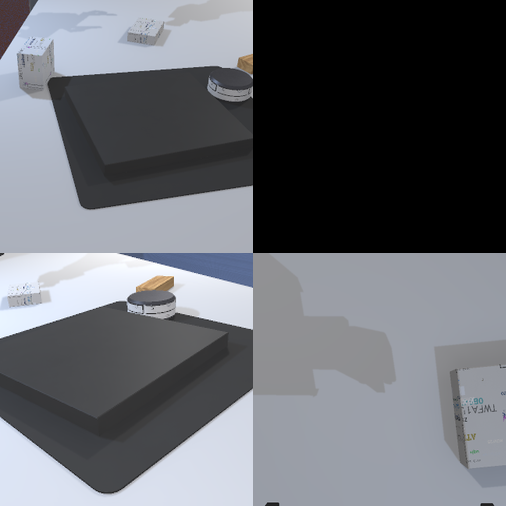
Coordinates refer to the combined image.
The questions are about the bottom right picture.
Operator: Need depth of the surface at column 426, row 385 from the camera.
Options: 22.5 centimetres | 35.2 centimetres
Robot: 22.5 centimetres
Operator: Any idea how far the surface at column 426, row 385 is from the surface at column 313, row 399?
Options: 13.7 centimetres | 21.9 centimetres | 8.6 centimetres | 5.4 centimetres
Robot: 8.6 centimetres
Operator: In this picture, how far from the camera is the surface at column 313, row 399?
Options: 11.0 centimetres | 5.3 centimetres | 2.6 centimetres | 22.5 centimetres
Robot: 22.5 centimetres
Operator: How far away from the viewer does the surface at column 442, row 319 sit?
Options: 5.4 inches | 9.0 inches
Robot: 9.0 inches
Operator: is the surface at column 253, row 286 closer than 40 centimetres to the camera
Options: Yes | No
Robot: Yes
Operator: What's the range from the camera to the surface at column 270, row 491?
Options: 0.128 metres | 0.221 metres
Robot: 0.221 metres
